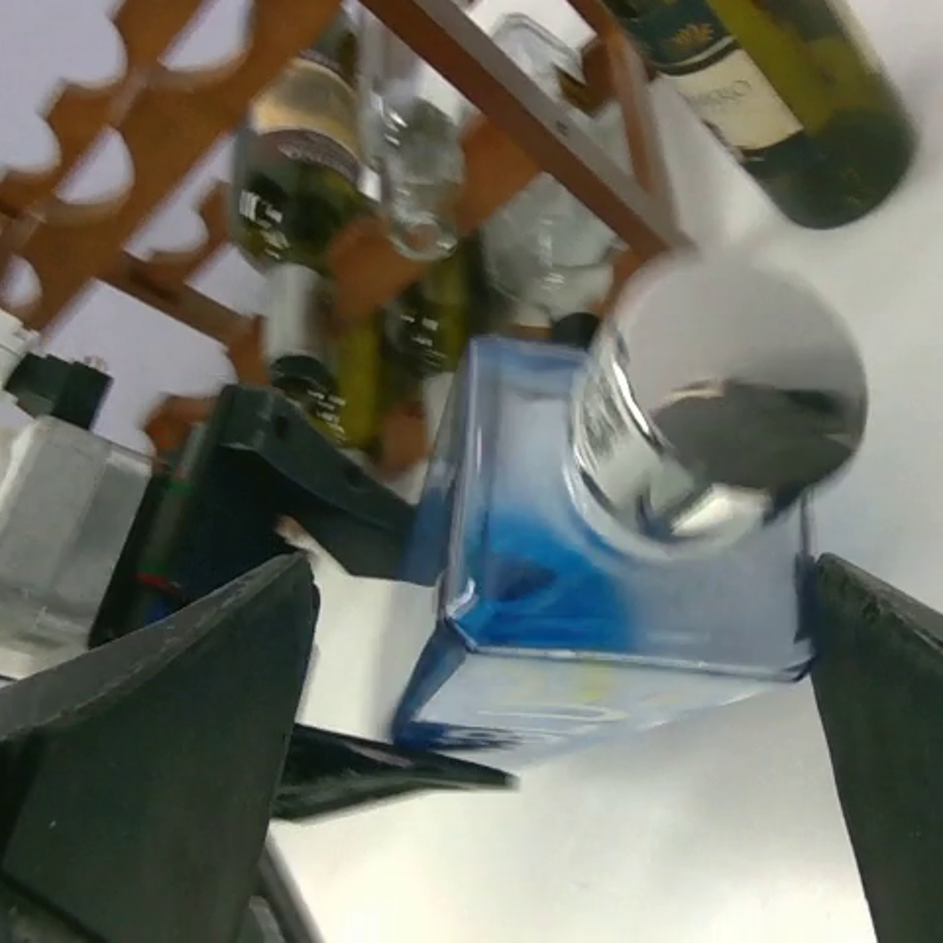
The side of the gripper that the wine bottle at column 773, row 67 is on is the right.
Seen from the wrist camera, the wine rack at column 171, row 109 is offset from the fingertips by 16.0 cm left.
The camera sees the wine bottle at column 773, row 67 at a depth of 33.6 cm.
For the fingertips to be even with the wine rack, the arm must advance 25.6 cm.
